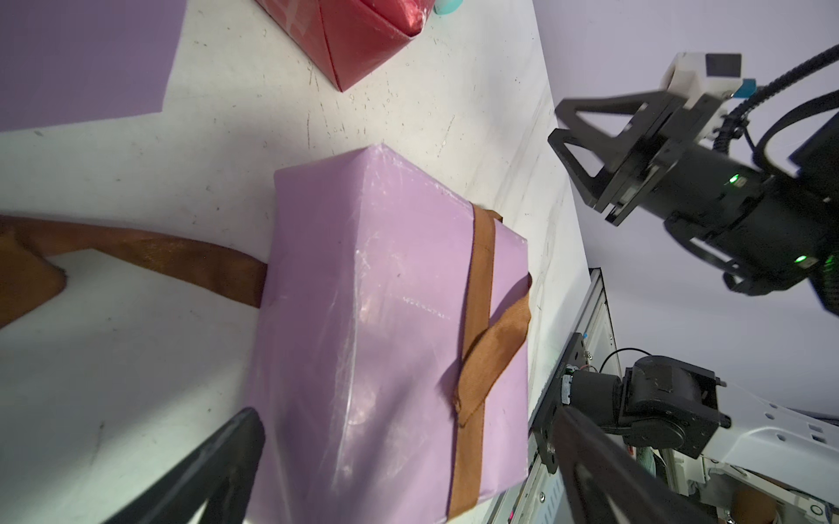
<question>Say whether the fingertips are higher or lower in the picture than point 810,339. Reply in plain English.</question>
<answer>The fingertips are lower in the picture.</answer>
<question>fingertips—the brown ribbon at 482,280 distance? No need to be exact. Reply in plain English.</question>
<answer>About 7 centimeters straight-line.</answer>
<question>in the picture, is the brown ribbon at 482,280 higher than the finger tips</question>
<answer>Yes.</answer>
